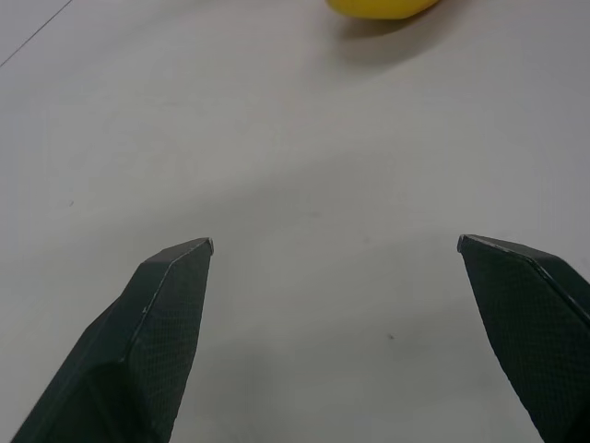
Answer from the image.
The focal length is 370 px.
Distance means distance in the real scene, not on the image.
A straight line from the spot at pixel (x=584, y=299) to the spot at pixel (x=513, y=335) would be 1.8 cm long.
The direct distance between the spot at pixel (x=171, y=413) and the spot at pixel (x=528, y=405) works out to 7.1 cm.
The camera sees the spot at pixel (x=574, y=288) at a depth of 6.5 cm.
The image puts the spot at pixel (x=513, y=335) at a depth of 7.6 cm.
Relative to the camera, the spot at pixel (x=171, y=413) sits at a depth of 7.0 cm.
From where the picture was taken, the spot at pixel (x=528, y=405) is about 7.2 cm away.
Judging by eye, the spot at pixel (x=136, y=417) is 5.9 cm from the camera.
